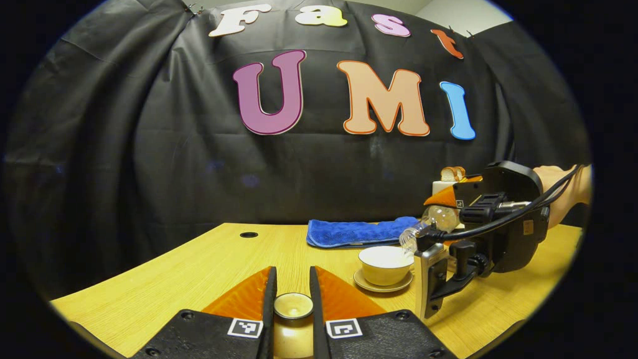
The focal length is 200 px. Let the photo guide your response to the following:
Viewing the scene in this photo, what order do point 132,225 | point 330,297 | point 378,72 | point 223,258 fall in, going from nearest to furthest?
1. point 330,297
2. point 223,258
3. point 132,225
4. point 378,72

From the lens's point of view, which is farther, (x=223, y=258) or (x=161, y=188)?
(x=161, y=188)

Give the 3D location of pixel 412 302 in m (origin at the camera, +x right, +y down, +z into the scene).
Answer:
(0.132, 0.182, 0.194)

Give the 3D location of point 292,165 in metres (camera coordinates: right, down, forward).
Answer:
(-0.085, -0.053, 0.644)

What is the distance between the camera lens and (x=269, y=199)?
66.3cm

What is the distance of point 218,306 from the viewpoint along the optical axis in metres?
0.08

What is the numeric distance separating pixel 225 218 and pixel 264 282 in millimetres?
616

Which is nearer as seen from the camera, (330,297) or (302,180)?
(330,297)

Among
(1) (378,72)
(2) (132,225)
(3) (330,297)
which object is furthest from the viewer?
(1) (378,72)

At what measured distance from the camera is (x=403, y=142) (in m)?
0.64

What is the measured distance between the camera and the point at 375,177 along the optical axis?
0.65 metres

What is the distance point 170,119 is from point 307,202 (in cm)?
58.6

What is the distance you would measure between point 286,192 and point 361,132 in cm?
33.6

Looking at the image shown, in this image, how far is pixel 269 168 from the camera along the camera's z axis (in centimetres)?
64.7

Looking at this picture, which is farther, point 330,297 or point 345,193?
point 345,193

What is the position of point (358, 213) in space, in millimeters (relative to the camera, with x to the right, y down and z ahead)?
(141, 134, 675)

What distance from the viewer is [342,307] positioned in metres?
0.09

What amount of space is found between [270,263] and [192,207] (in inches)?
16.61

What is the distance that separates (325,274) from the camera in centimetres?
13.6

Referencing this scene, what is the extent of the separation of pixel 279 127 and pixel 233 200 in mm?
327

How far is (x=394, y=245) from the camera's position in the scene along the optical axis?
43.6 centimetres

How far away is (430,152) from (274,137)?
554mm

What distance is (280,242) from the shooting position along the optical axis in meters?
0.48
